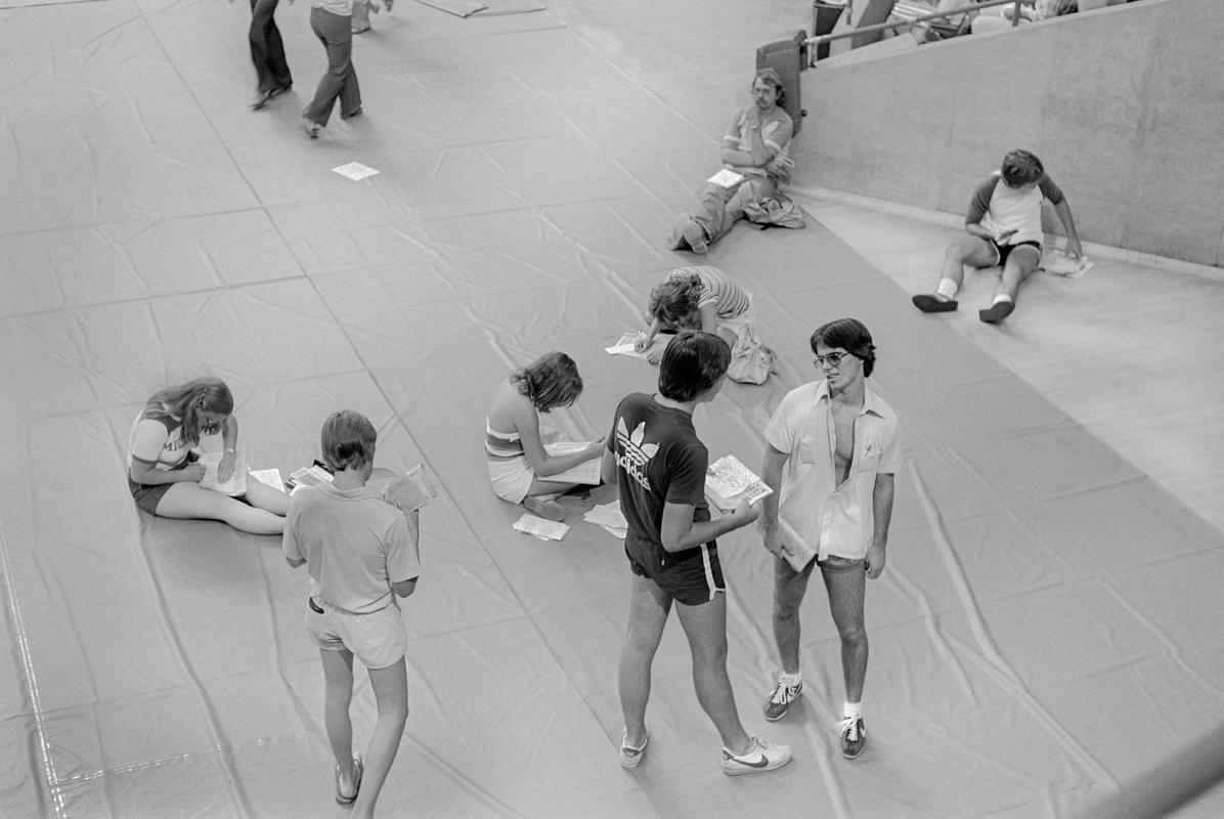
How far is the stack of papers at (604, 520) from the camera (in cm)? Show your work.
Endpoints: (583, 519), (625, 519)
True size ≈ 19.2 cm
Apparent size = 625 - 583 = 42 px
Focal length ≈ 1390 px
Distance from the camera = focal length × true size / apparent size = 1390 × 19.2 / 42 = 635.4 cm
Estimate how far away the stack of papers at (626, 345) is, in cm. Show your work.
Endpoints: (604, 350), (643, 349)
True size ≈ 21.8 cm
Apparent size = √((643 - 604)² + (350 - 349)²) = 39 px
Distance from the camera = focal length × true size / apparent size = 1390 × 21.8 / 39 = 777.0 cm
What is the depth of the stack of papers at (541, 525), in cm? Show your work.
Endpoints: (515, 521), (565, 535)
True size ≈ 23.7 cm
Apparent size = √((565 - 515)² + (535 - 521)²) = 52 px
Distance from the camera = focal length × true size / apparent size = 1390 × 23.7 / 52 = 633.5 cm
